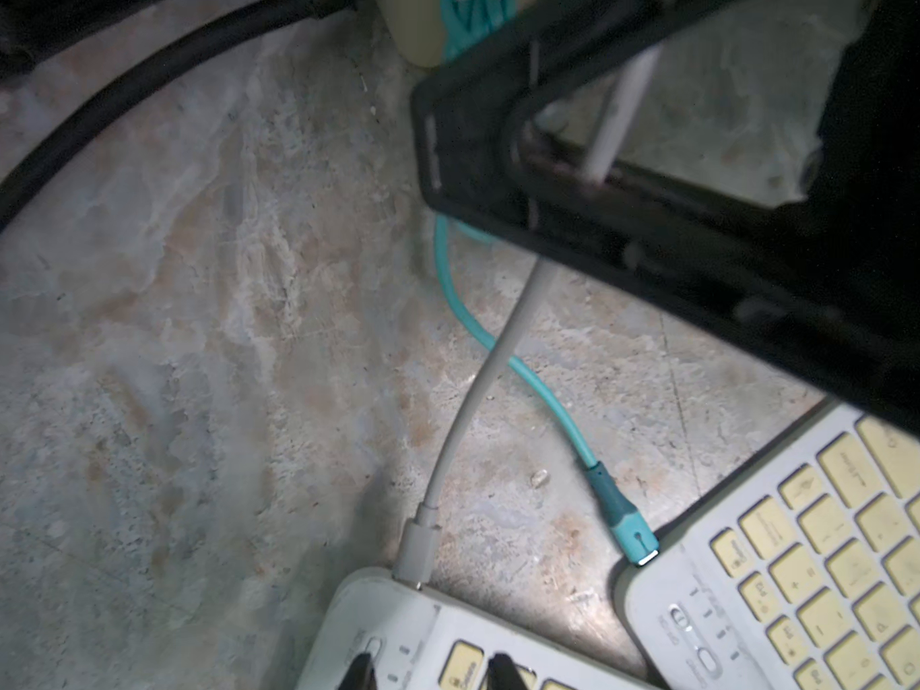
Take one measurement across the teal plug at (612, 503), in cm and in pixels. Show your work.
True size ≈ 3.4 cm
Edges: (589, 468), (649, 559)
Size in the image = √((649 - 589)² + (559 - 468)²) = 109 px
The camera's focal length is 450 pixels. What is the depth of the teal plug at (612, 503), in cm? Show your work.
Depth = focal length × true size / size in the image = 450 × 3.4 / 109 = 14.0 cm
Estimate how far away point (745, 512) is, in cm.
15.1
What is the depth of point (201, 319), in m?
0.141
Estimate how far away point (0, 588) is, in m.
0.136
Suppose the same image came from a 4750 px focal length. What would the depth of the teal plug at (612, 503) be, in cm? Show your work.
Depth = focal length × true size / size in the image = 4750 × 3.4 / 109 = 148.2 cm
